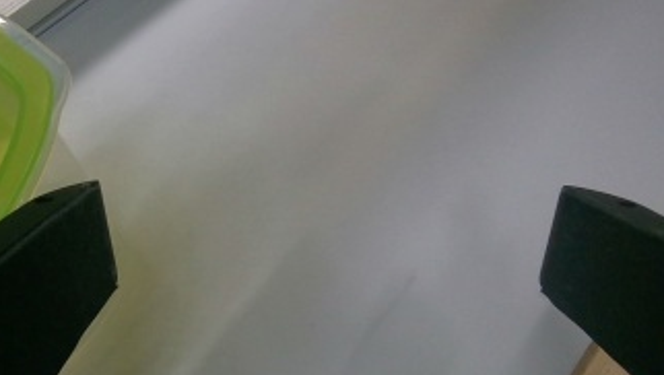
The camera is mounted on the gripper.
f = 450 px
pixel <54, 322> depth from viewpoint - 68 millimetres
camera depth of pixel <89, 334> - 128 millimetres
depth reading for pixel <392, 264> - 133 millimetres
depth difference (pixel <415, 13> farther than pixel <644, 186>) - 48 millimetres
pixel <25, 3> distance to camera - 194 millimetres
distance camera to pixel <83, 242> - 77 millimetres
